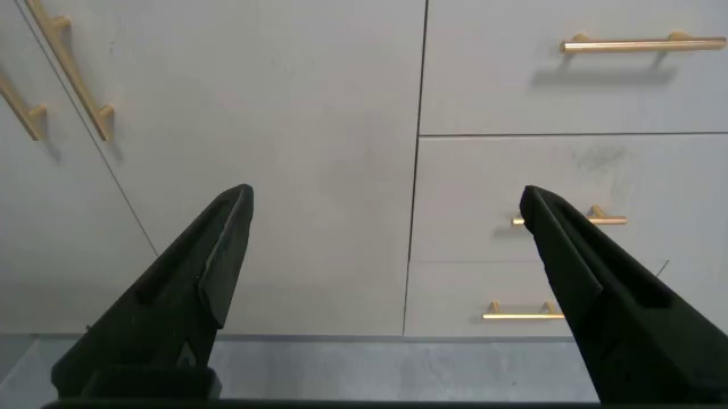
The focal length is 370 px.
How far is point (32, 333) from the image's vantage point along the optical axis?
83.4 centimetres

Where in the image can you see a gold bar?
(643, 46)

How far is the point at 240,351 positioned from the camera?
776mm

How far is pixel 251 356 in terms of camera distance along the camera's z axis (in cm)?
77.0

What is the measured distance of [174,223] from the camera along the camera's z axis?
604 millimetres

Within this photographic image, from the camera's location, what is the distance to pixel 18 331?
0.83 meters

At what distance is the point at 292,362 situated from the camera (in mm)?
757

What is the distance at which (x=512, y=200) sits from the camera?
555 millimetres
